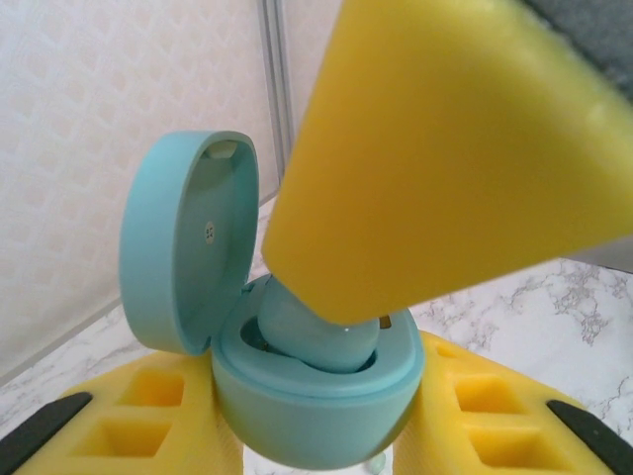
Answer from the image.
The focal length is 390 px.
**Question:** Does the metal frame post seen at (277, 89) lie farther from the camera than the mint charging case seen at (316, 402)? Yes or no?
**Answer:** Yes.

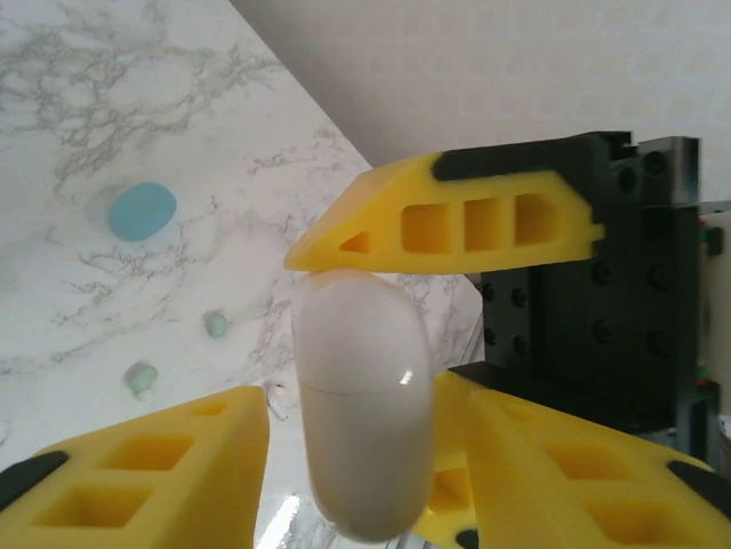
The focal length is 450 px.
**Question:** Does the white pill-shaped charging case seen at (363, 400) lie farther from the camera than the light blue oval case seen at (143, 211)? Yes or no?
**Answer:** No.

